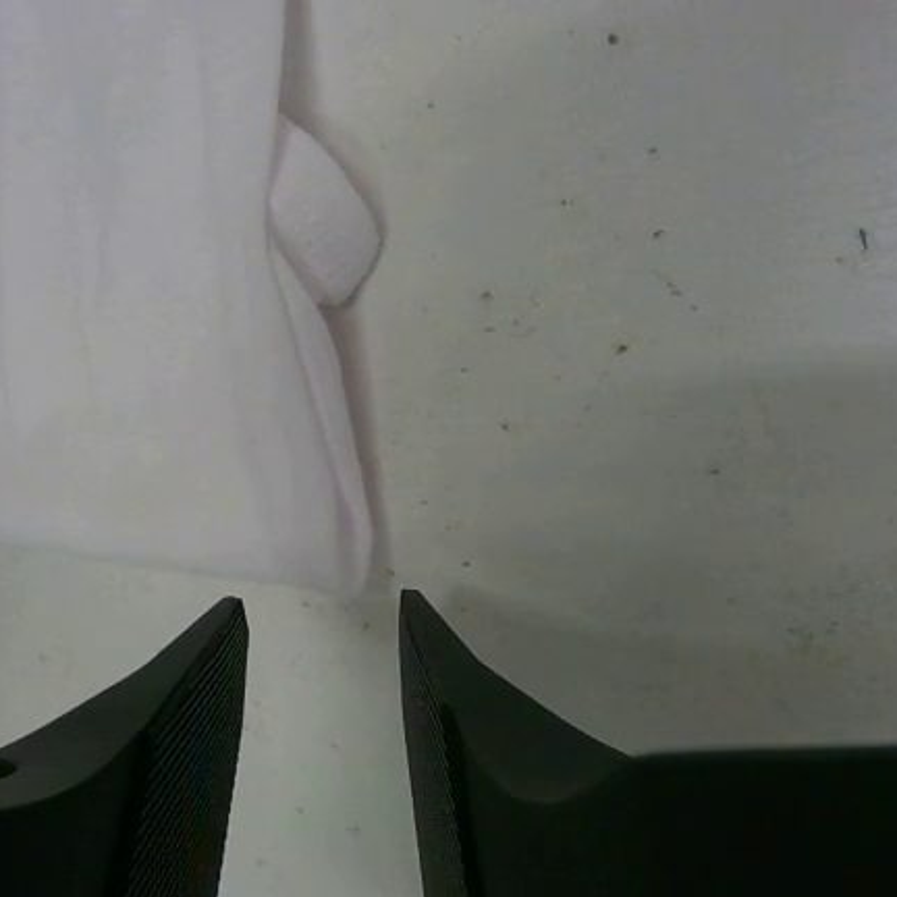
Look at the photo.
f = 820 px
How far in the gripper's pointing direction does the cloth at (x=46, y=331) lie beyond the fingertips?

Roughly 11.9 cm ahead of the tips.

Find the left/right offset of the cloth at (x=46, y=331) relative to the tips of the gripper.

It's 8.6 cm left.

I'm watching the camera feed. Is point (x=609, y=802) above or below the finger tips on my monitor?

Point (x=609, y=802) appears below the finger tips in the photo.

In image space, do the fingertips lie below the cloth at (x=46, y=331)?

Yes.

